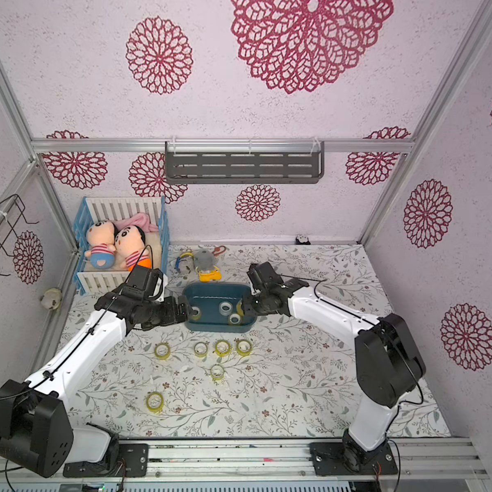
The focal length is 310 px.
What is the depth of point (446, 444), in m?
0.789
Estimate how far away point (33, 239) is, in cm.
100.4
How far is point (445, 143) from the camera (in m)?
0.875
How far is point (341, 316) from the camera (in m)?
0.554
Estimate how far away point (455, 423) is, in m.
0.804
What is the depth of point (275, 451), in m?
0.789
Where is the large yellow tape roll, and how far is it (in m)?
(162, 351), 0.945 m
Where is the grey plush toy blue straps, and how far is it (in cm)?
(185, 263), 111.2 cm
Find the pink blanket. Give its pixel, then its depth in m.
(142, 220), 1.126 m
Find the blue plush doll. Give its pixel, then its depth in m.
(101, 235), 1.074 m
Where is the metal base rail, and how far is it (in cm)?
(172, 462), 77.0 cm
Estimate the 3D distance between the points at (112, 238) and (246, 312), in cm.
55.2
